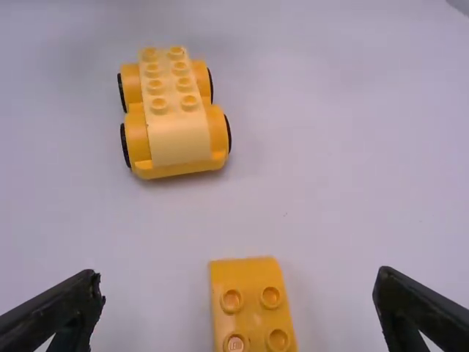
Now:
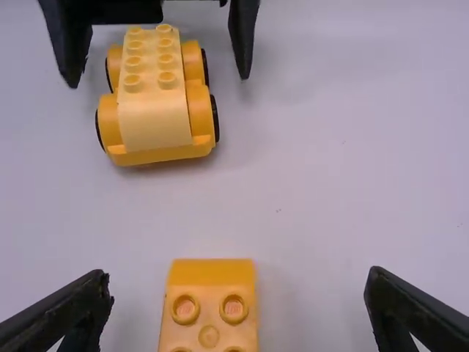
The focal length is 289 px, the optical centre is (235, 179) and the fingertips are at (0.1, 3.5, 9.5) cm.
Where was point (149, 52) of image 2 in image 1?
[168, 75]
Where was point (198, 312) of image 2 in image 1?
[243, 302]
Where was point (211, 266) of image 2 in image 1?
[245, 264]
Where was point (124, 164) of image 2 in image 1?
[148, 177]
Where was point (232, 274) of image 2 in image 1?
[265, 270]
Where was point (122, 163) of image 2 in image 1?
[146, 177]
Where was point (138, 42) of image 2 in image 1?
[156, 65]
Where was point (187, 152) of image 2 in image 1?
[205, 165]
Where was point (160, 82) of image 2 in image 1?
[183, 105]
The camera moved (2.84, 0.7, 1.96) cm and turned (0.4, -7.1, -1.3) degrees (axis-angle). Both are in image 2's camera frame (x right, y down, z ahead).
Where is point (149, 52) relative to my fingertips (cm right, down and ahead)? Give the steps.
In image 1: (168, 75)
Lens distortion: small
Corrected for the turn = (168, 75) rotated by (-0.4, 7.1, 1.3) degrees = (207, 78)
Disparity in x = 207 - 149 = 58 px
Pixels from centre = 207 - 235 = -28 px
Depth = (focal length · move right - pixels from centre · move ahead) / disparity = (289 · 2.84 - (-28) · 1.96) / 58 = (820.76 - (-54.88)) / 58 = 875.64 / 58 = 15.1 cm
Right of the camera = (x - centre x) · depth / focal length = (149 - 235) · 15.1 / 289 = -4.5 cm
Down from the camera = (y - centre y) · depth / focal length = (52 - 179) · 15.1 / 289 = -6.6 cm
Offset = (right, down, depth) - fingertips = (-4.5, -6.6, 15.1) - (0.1, 3.5, 9.5) = (-4.6, -10.1, 5.6) cm
Between the fingers? no
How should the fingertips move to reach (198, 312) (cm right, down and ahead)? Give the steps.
In image 1: (243, 302)
Lens distortion: small
Corrected for the turn = (243, 302) rotated by (-0.4, 7.1, 1.3) degrees = (276, 306)
Disparity in x = 276 - 198 = 78 px
Pixels from centre = 276 - 235 = 41 px
Depth = (focal length · move right - pixels from centre · move ahead) / disparity = (289 · 2.84 - 41 · 1.96) / 78 = (820.76 - 80.36) / 78 = 740.4 / 78 = 9.5 cm
Right of the camera = (x - centre x) · depth / focal length = (198 - 235) · 9.5 / 289 = -1.2 cm
Down from the camera = (y - centre y) · depth / focal length = (312 - 179) · 9.5 / 289 = 4.4 cm
Offset = (right, down, depth) - fingertips = (-1.2, 4.4, 9.5) - (0.1, 3.5, 9.5) = (-1.3, 0.9, 0.0) cm
Between the fingers? yes
